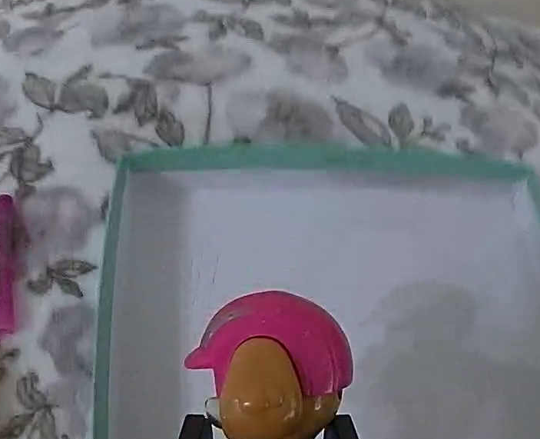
> Taking the spot at pixel [252, 418] as the reference, how far behind it is the spot at pixel [484, 350] in depth (cm)? Leave out the unit.
12.1
> How much extra depth does the spot at pixel [199, 72] have over the spot at pixel [196, 385] (cm)? Leave out the unit.
11.6
> Looking at this photo, what's the depth of the spot at pixel [83, 293] (cm)? Leave out the unit.
21.2
> Which of the spot at pixel [362, 37] and the spot at pixel [125, 357] is the camera farther from?
spot at pixel [362, 37]
> How far is the spot at pixel [362, 37] from the spot at pixel [196, 385] (cm)? Leave out the unit.
28.9
> I want to know how far the spot at pixel [484, 350] is from the spot at pixel [125, 357]. Give it in cm. Leave out the unit.
17.1
